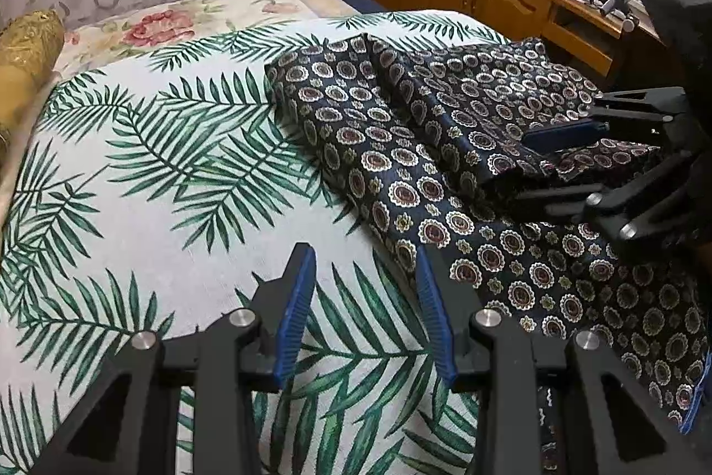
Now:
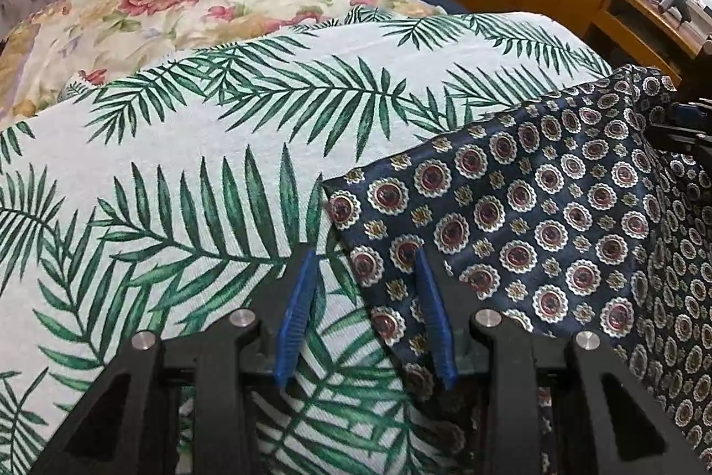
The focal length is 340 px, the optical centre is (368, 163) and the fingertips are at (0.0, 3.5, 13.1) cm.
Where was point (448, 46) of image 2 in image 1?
[369, 27]
